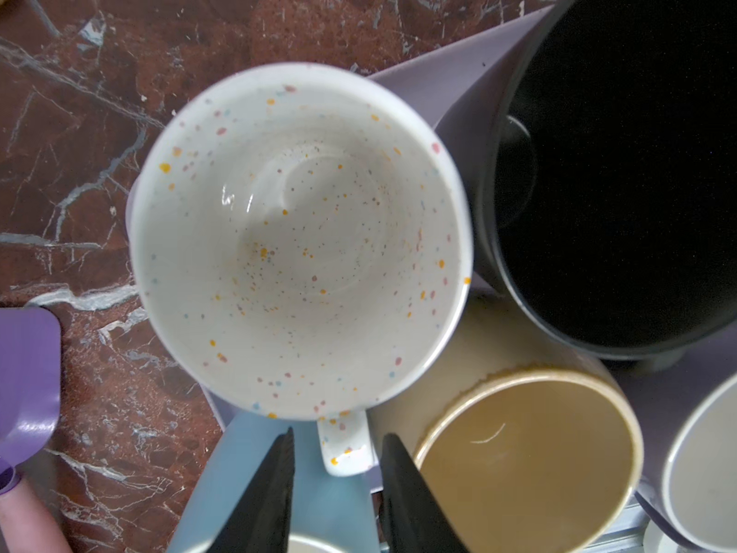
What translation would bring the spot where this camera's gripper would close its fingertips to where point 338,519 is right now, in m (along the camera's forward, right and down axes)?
(0.009, 0.000, 0.025)

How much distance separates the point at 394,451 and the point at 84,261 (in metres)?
0.193

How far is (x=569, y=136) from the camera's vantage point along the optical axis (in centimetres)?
15.1

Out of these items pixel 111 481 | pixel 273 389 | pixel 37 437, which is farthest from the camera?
pixel 111 481

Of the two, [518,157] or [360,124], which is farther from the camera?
[518,157]

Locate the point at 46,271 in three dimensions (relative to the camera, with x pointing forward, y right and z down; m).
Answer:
(0.161, -0.185, -0.003)

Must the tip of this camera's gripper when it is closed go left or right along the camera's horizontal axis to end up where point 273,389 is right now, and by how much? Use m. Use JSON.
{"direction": "left", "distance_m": 0.020}

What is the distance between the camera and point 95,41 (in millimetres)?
138

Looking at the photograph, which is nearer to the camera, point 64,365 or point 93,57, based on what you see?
point 93,57

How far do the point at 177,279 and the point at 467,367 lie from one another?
3.82 inches

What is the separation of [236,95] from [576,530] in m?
0.185

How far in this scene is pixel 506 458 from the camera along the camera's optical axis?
161mm

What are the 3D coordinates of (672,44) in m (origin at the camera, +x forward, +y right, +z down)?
(0.096, 0.085, -0.061)

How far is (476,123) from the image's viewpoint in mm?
80

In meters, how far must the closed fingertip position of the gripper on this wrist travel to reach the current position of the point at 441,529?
0.041

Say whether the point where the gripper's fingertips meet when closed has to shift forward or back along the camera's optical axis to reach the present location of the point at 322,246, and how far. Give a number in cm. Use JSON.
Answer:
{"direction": "forward", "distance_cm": 6.5}

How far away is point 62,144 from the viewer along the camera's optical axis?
14.6 cm

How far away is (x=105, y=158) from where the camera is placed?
15.1 cm

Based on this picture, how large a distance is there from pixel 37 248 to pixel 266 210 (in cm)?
13.7

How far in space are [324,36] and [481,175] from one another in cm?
12.6

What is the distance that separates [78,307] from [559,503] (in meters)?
0.264

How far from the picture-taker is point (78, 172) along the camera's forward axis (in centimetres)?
15.1

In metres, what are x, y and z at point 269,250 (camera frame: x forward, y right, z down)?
(0.155, -0.051, -0.012)

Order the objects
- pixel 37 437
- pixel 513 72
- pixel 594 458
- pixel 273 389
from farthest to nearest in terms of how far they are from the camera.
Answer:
pixel 37 437
pixel 594 458
pixel 273 389
pixel 513 72

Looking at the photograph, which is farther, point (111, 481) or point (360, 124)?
point (111, 481)

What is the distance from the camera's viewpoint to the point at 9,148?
0.470 feet

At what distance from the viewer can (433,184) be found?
0.283 ft
